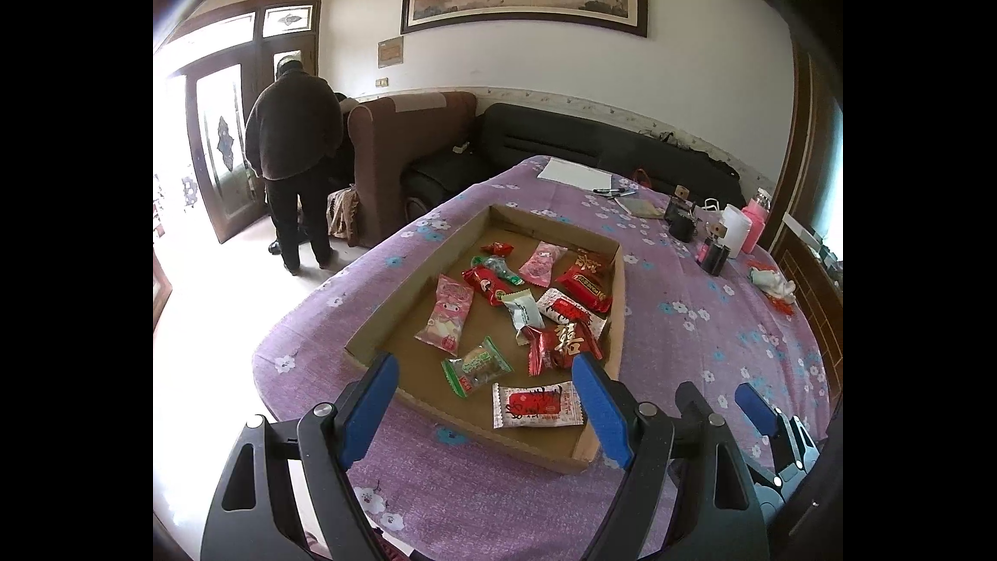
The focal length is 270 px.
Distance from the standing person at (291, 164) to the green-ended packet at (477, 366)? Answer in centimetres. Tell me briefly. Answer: 136.0 cm
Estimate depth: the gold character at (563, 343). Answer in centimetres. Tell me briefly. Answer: Around 22.2 cm.
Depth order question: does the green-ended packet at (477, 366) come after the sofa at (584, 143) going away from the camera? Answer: no
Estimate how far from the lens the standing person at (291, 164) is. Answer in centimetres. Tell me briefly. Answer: I'd say 94.9 cm.
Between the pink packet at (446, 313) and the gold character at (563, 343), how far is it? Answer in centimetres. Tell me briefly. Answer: Somewhere around 10.9 cm.
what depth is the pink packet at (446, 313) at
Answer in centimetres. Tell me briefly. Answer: Close to 24.6 cm.
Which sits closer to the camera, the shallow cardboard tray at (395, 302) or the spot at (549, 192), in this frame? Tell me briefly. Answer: The shallow cardboard tray at (395, 302) is nearer.
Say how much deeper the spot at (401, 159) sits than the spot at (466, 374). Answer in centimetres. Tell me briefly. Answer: by 107.1 cm
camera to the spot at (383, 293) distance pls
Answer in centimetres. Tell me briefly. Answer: Estimated at 27.9 cm.
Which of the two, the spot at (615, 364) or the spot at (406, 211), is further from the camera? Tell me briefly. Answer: Probably the spot at (406, 211).
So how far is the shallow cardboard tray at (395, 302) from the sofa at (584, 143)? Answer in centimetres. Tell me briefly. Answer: I get 156.7 cm.
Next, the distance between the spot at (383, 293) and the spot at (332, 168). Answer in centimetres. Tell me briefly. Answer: Around 160.2 cm.
